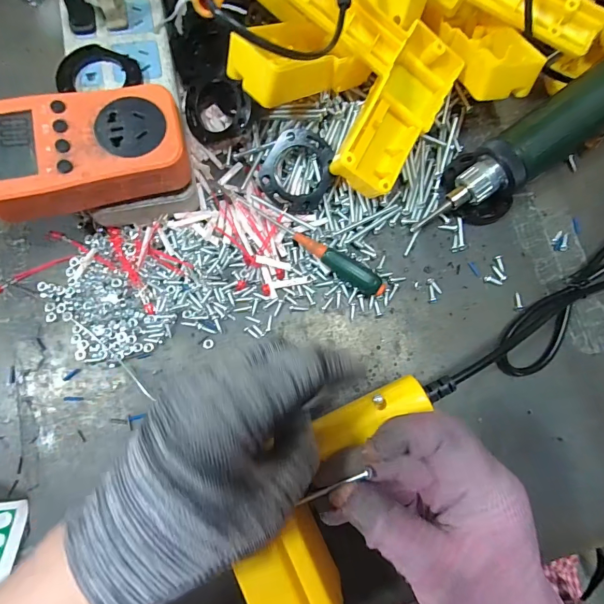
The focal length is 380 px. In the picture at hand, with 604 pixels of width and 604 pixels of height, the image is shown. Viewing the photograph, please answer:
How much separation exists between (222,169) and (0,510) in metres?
0.281

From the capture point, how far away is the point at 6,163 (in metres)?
0.225

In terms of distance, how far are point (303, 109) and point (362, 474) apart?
25.6 cm

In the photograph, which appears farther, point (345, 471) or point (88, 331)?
point (88, 331)

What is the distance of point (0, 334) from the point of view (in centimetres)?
28.1

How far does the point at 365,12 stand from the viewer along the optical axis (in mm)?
265

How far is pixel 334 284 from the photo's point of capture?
0.290 m

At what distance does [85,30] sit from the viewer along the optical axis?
11.35 inches

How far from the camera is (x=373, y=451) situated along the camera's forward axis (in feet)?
0.627

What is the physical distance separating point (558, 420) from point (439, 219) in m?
0.172

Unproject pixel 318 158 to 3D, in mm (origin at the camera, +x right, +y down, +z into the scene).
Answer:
(12, -108, 288)

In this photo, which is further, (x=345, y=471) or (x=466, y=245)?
(x=466, y=245)

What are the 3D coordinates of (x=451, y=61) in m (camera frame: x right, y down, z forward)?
(0.111, -0.178, 0.282)

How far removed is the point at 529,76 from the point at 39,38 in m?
0.408

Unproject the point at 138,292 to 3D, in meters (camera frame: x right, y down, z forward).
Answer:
(-0.120, -0.007, 0.281)

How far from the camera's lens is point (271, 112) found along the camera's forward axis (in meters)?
0.295

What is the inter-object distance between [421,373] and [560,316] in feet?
0.371

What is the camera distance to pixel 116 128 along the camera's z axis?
23.4cm

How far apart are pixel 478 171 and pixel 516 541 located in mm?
232

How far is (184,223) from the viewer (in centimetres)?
28.2
